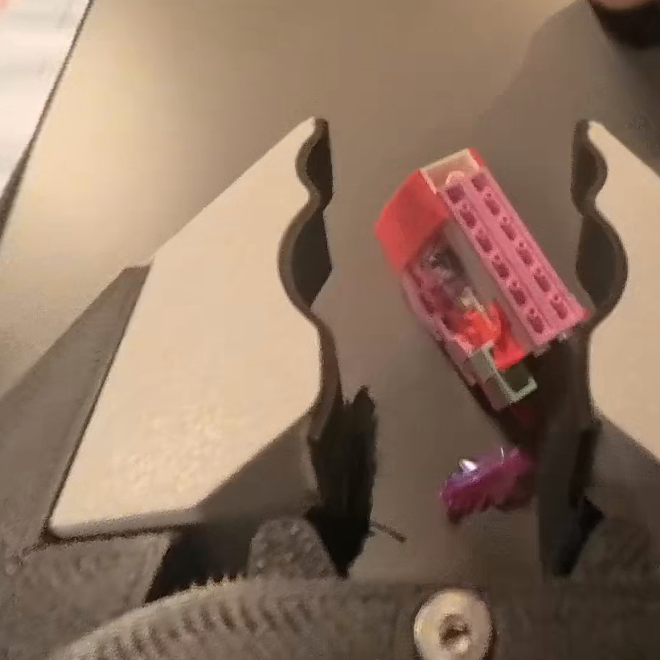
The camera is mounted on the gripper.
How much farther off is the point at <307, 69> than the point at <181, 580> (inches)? 7.0
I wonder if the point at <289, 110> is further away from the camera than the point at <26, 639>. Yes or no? Yes.
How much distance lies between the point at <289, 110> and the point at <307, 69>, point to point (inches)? 0.9
